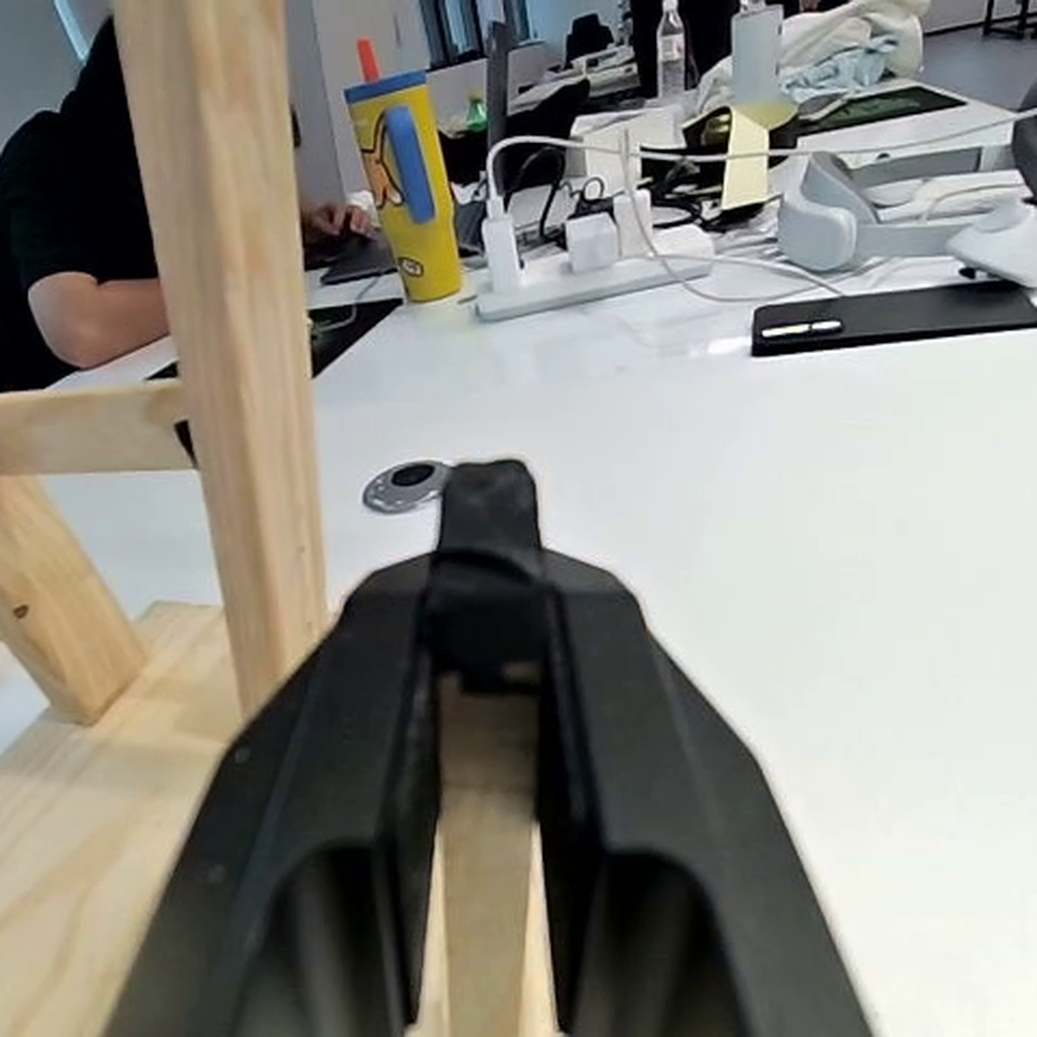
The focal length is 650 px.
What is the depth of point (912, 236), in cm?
48.6
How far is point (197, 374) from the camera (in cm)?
15.2
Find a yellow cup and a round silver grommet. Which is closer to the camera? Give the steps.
Yellow cup: pixel (389, 109), depth ≈ 62.3 cm
Round silver grommet: pixel (413, 485), depth ≈ 39.7 cm
Comparison: 39.7 < 62.3
Closer to the camera: round silver grommet
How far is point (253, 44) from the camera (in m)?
0.131
